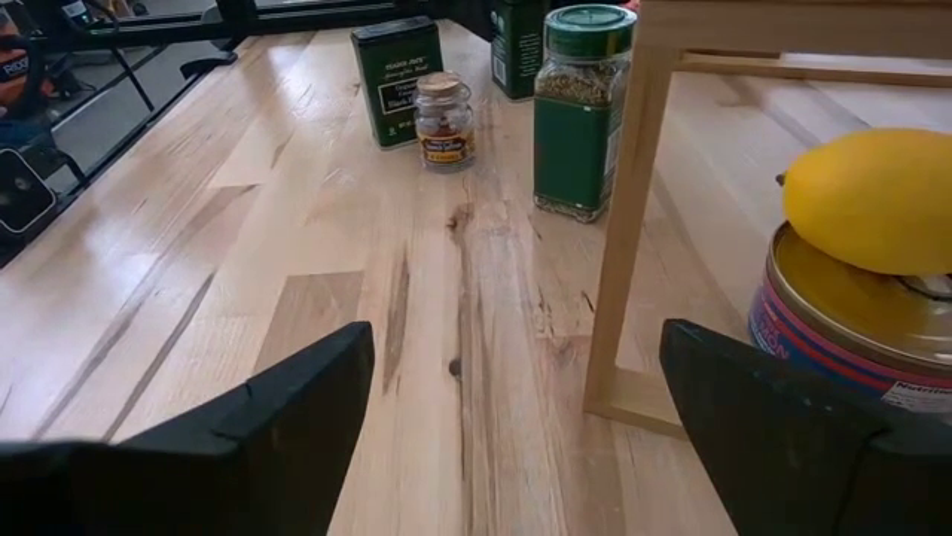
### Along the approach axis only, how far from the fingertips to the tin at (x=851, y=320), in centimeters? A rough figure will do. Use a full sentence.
The approach-axis offset between the TCP and the tin at (x=851, y=320) is 5 centimeters.

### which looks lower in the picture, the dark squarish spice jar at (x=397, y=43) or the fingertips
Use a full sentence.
In the picture, the fingertips appear lower than the dark squarish spice jar at (x=397, y=43).

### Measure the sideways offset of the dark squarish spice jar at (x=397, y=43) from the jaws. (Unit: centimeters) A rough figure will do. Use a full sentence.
Measured left/right from the fingertips, the dark squarish spice jar at (x=397, y=43) sits 6 centimeters to the left.

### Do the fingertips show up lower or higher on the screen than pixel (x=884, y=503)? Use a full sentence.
The fingertips are higher in the camera image.

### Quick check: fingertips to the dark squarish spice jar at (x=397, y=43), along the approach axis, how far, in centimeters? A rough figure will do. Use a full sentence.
Along where the gripper points, the separation between its tips and the dark squarish spice jar at (x=397, y=43) is 27 centimeters.

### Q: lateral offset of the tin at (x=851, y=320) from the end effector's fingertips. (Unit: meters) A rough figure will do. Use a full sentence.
Measured sideways from the fingers, the position of the tin at (x=851, y=320) is 0.12 meters to the right.

